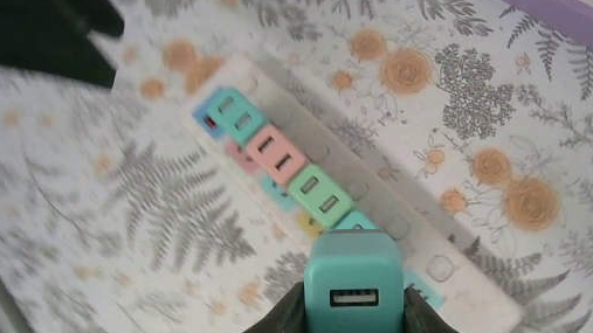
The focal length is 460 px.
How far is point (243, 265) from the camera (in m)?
0.37
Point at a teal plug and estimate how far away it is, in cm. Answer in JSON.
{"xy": [353, 279], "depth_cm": 12.0}
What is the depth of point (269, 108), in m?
0.36
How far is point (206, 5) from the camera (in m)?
0.42
